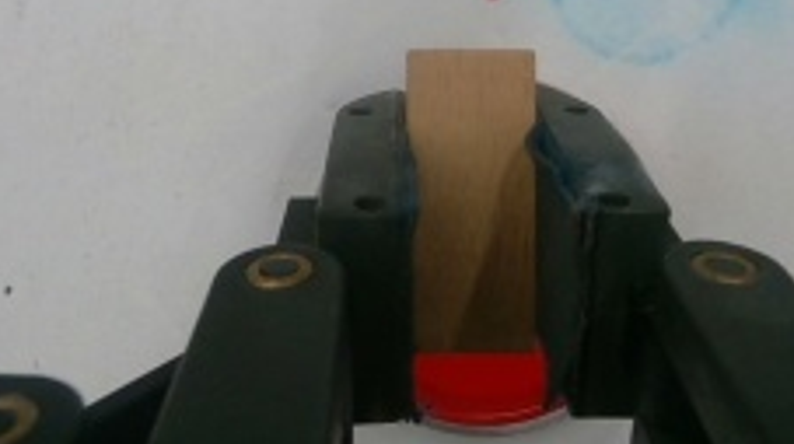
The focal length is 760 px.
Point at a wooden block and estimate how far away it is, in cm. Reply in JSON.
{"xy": [470, 89], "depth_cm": 9.5}
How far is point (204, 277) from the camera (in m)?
0.193
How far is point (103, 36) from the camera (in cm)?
20.5
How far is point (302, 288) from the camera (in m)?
0.072
